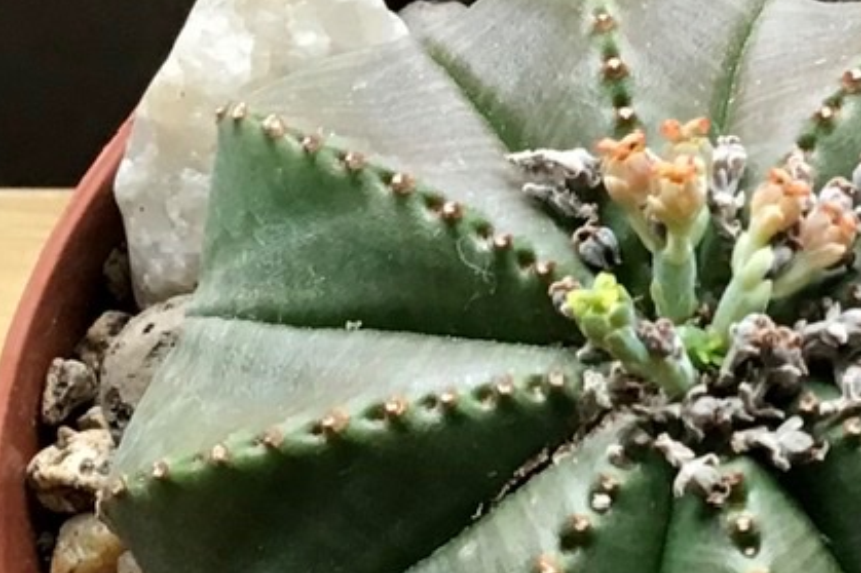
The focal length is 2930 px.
The light grey pebble @ (138, 358) vs the cluster of flowers at crown @ (726, 321): is the first one nearer the camera? (yes/no)
No
How far back from the lens is the crown of the cactus @ (559, 551), in centimetres?
19.4
From where the camera stands, is the white quartz rock @ (231, 58) or the spot at pixel (81, 91) closer?
white quartz rock @ (231, 58)
The white quartz rock @ (231, 58) is how far from the cluster of flowers at crown @ (726, 321), in centimetres?
7.6
The crown of the cactus @ (559, 551) from the light grey pebble @ (138, 358), distance, in centimetres?
7.7
For this image, determine the depth of the spot at pixel (584, 124). (Unit: centimetres)
20.9
